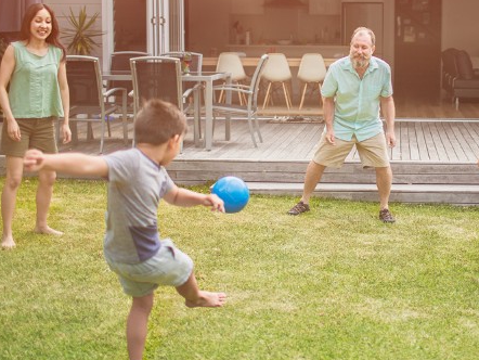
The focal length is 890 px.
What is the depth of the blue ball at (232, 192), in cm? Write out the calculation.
Edge pixels: (220, 178), (243, 209)
Actual size ≈ 14.8 cm
Size in pixels = √((243 - 220)² + (209 - 178)²) = 39 px
Depth = focal length × actual size / size in pixels = 890 × 14.8 / 39 = 337.7 cm
